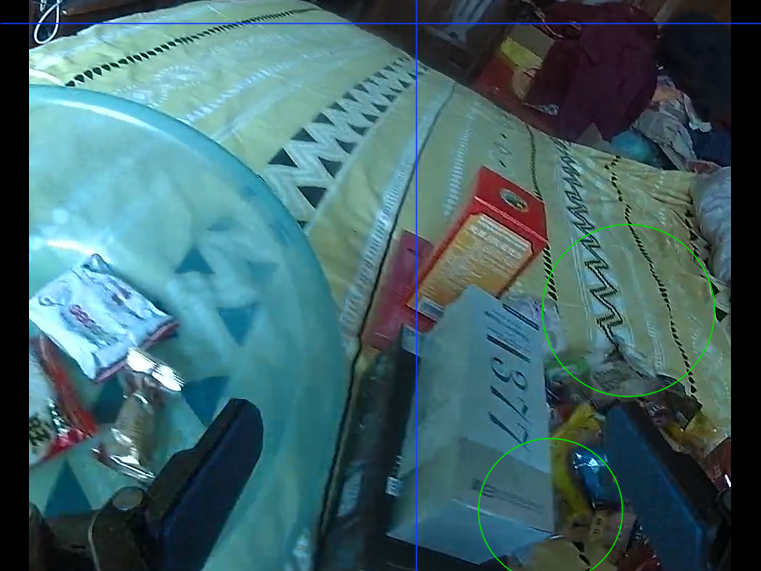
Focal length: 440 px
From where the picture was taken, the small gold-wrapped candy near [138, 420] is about 22.1 cm away.
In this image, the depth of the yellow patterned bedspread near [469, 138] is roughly 86.5 cm.
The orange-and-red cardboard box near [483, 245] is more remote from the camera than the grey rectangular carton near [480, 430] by 15.9 cm.
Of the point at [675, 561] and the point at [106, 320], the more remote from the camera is the point at [106, 320].
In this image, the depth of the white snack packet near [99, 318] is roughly 25.5 cm.
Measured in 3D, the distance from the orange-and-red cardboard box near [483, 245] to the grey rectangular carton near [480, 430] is 19.4 cm.
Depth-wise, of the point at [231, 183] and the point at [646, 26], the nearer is the point at [231, 183].
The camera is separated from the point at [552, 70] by 143.3 cm.
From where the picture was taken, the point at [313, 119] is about 61.6 cm away.
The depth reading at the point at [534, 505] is 18.1 cm.
